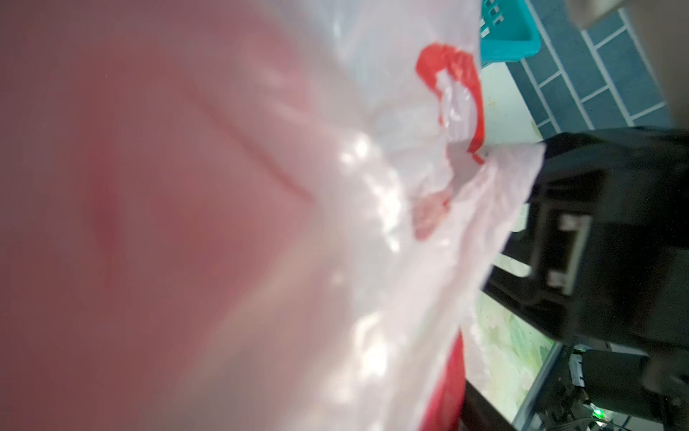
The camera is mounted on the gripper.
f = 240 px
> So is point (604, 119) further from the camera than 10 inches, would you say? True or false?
True.
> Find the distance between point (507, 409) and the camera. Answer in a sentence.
Its depth is about 10.1 inches.
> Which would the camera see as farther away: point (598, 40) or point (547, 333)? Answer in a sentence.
Point (598, 40) is the more distant one.
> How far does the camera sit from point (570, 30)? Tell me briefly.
16.6 inches or so.
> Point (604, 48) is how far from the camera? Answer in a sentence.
It's about 15.8 inches away.
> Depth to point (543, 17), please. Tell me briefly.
About 17.3 inches.
